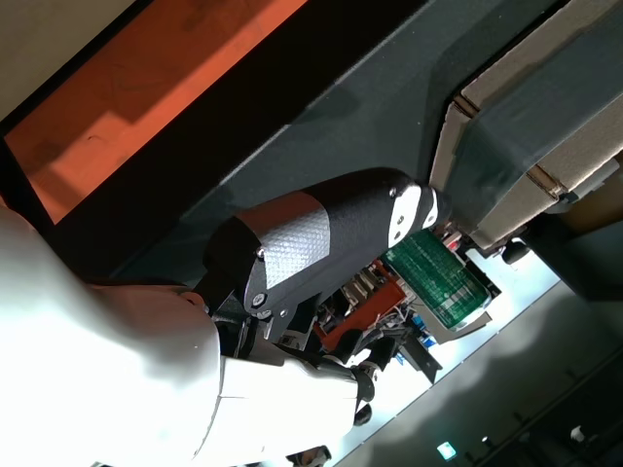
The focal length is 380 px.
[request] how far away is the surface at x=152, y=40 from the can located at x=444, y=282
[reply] 879 mm
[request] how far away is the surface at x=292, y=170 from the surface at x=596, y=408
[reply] 5655 mm
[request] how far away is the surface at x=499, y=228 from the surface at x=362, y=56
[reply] 231 mm
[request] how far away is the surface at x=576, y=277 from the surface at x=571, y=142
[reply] 6132 mm
